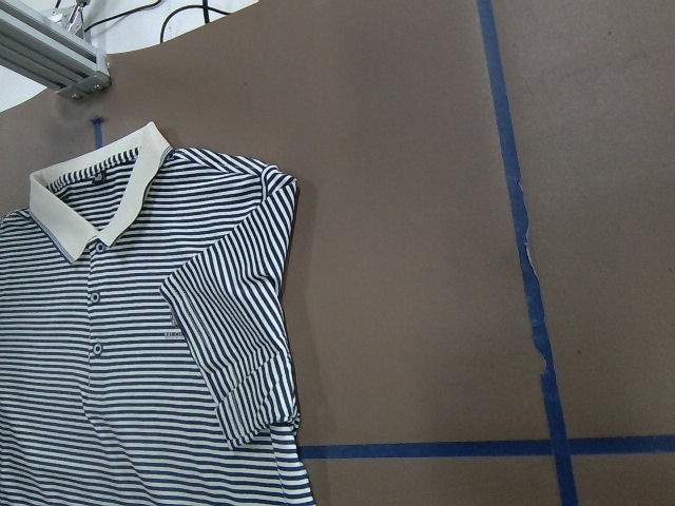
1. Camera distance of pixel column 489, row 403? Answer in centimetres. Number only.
32.9
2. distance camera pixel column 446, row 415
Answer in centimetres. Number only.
33.9
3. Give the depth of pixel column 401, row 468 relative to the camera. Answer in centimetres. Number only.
34.6
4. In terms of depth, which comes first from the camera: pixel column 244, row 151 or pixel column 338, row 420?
pixel column 338, row 420
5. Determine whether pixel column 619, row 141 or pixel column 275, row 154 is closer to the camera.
pixel column 619, row 141
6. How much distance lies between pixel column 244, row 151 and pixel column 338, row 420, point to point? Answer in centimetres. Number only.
24.6
